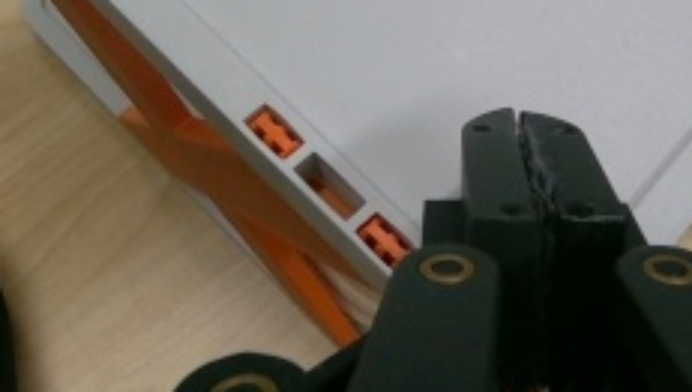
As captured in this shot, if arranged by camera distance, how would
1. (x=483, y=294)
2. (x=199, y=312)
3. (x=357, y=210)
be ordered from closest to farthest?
(x=483, y=294)
(x=357, y=210)
(x=199, y=312)

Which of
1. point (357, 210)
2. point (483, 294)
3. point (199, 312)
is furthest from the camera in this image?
point (199, 312)

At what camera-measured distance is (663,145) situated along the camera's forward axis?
11.3 centimetres

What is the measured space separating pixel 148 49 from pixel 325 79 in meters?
0.032

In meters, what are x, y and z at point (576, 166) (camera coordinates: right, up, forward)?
(0.031, 0.004, 0.084)

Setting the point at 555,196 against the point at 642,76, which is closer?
the point at 555,196

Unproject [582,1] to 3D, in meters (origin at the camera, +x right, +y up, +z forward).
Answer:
(0.048, 0.039, 0.124)

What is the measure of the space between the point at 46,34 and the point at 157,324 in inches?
5.52

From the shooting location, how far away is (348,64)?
0.391 feet

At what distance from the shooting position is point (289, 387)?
63mm

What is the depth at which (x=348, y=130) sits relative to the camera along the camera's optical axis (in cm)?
11.5

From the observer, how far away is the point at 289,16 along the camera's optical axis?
0.122 m

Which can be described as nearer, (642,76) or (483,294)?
(483,294)

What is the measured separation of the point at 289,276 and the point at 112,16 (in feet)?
0.378

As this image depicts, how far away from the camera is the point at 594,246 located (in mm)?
75

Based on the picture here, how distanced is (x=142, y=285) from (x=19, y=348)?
47mm

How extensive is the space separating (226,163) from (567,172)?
92mm

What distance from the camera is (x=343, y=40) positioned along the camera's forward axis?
0.121m

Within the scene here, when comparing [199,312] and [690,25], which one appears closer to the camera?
[690,25]

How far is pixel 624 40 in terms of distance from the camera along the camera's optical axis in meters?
0.121

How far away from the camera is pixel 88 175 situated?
0.294 metres

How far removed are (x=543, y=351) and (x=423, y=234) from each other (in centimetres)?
2.2

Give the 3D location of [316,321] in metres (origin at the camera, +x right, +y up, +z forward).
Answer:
(-0.010, -0.047, 0.251)
